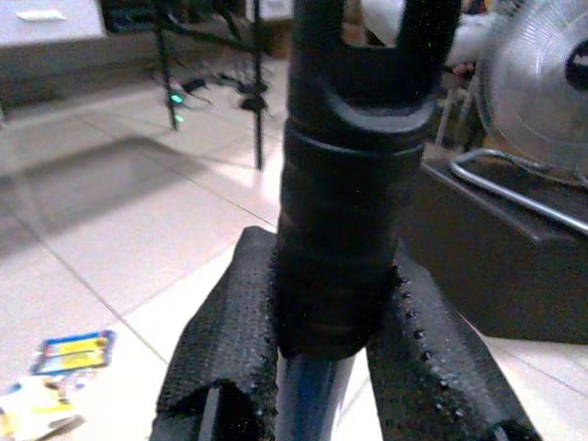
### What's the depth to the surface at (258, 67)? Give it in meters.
1.29 m

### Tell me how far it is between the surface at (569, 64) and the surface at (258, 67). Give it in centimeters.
89 cm

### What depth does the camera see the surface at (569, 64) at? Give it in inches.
28 in

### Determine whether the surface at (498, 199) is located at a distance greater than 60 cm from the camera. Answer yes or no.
yes

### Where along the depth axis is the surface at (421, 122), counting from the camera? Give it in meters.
0.06 m

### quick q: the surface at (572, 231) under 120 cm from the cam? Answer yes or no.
yes

